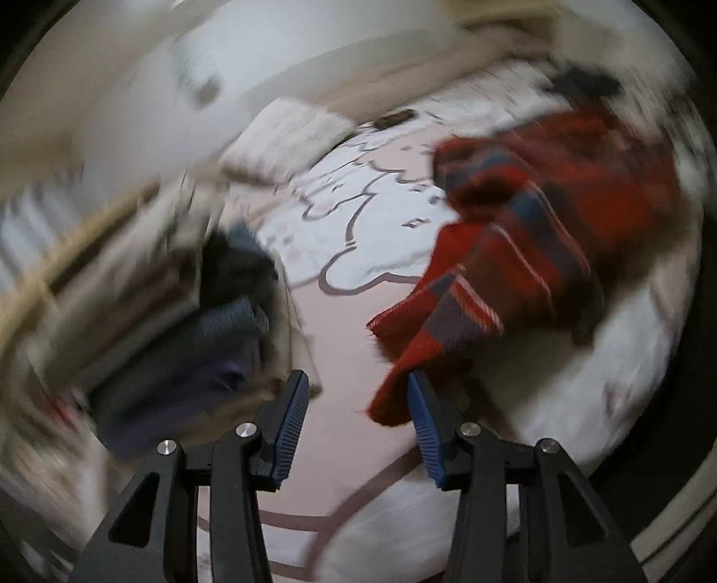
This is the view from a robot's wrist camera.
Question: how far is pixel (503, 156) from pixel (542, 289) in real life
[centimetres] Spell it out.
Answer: sixteen centimetres

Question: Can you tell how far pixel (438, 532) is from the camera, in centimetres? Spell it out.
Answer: eleven centimetres

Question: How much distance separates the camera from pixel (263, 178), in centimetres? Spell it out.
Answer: eighty-one centimetres

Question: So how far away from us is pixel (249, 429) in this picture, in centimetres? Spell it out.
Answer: seven centimetres

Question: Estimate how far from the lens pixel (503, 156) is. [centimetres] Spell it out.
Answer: twenty-one centimetres

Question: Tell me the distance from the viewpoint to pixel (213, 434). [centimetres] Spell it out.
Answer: twenty-two centimetres

